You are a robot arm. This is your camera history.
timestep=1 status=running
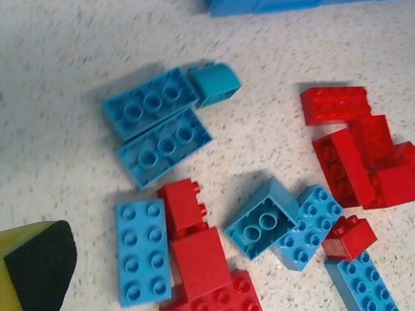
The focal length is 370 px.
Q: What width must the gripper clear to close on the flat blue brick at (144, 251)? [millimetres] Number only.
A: 32
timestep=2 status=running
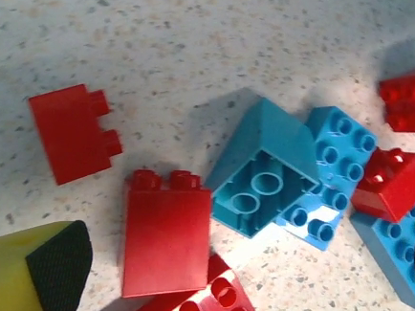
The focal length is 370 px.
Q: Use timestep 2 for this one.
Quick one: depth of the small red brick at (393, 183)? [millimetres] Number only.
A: 179
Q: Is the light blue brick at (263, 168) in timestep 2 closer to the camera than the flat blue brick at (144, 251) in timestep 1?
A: Yes.
